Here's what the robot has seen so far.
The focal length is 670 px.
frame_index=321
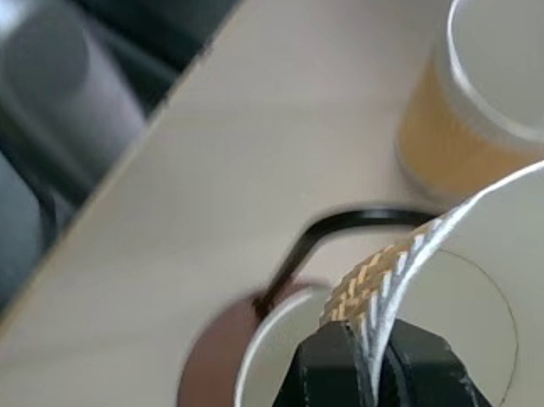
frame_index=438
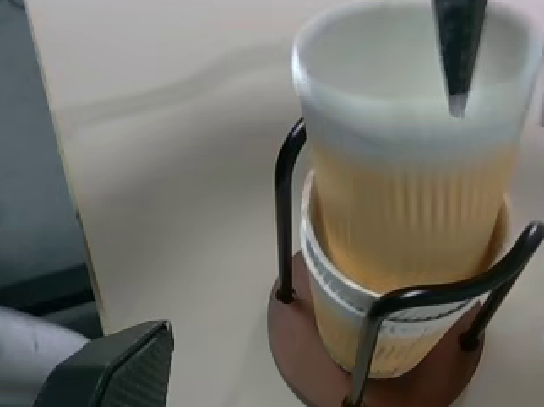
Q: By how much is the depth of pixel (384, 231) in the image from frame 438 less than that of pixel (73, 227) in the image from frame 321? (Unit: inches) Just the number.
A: 3.4
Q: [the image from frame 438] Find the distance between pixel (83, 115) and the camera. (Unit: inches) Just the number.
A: 15.8
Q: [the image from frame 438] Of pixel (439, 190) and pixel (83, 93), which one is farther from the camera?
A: pixel (83, 93)
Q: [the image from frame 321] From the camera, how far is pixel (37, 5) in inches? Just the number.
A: 16.6
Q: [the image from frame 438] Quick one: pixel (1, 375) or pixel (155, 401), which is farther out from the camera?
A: pixel (1, 375)
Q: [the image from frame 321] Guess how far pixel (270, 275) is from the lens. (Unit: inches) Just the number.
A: 11.4
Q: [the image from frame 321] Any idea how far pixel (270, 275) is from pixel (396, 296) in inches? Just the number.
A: 8.4
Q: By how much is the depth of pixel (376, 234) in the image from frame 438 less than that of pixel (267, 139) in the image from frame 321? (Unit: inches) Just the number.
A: 4.5
